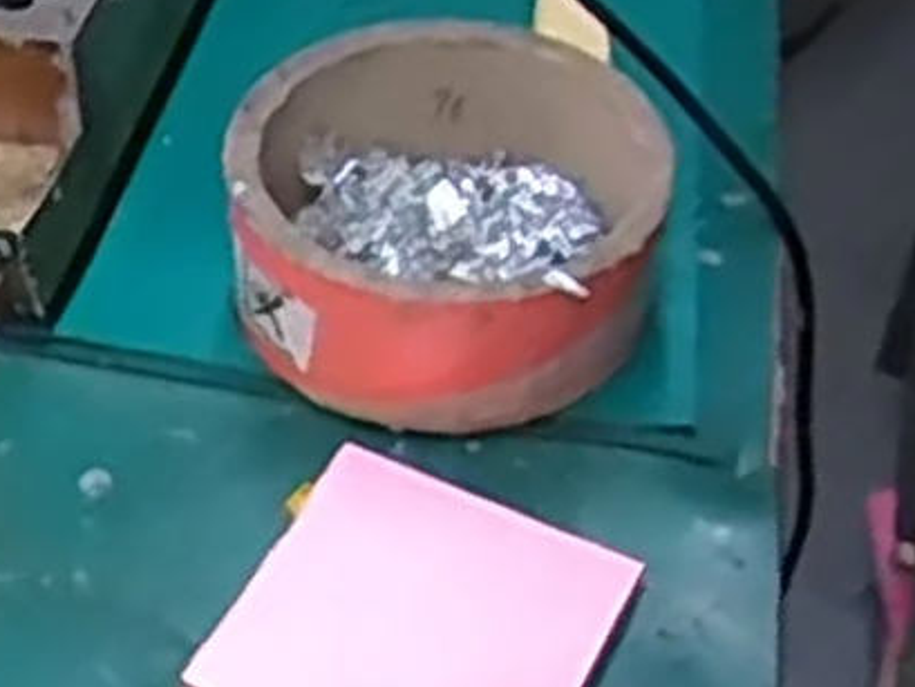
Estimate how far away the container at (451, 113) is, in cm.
47.7
